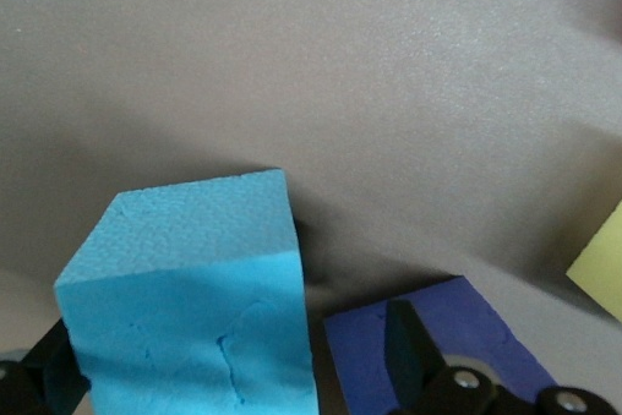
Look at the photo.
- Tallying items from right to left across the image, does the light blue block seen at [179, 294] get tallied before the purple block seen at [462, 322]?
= no
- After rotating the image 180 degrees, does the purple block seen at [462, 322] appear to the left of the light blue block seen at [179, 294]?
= yes
